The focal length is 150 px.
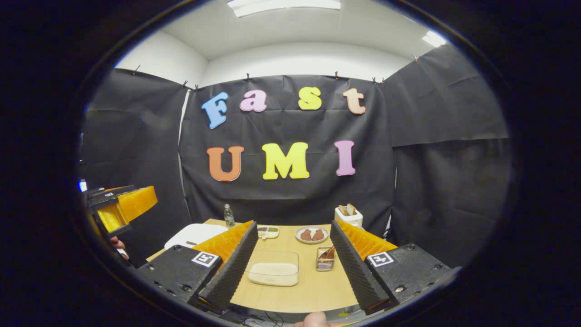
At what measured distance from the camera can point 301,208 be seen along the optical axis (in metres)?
1.07

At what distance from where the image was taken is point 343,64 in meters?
1.21

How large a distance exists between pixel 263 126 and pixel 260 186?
20.90 inches

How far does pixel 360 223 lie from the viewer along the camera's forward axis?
664 mm

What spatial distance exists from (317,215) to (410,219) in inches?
30.19

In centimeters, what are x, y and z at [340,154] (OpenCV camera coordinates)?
(37.4, -9.8, 108.0)

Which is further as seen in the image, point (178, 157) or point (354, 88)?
point (354, 88)

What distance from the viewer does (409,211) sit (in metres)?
0.78

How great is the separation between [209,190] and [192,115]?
2.438 ft

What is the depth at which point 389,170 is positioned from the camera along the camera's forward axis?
3.409 feet

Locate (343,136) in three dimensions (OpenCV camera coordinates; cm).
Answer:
(41.2, -26.1, 109.4)

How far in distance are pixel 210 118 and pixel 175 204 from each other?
863 millimetres

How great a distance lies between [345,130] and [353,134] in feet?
0.26

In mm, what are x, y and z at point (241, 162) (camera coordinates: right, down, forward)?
(-390, -27, 1075)

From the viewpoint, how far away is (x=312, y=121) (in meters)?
1.10

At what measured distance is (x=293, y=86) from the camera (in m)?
1.11

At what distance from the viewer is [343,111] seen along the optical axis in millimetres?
1104

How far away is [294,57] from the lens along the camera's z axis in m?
1.24

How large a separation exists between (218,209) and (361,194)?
3.826ft

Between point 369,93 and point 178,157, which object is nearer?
point 178,157
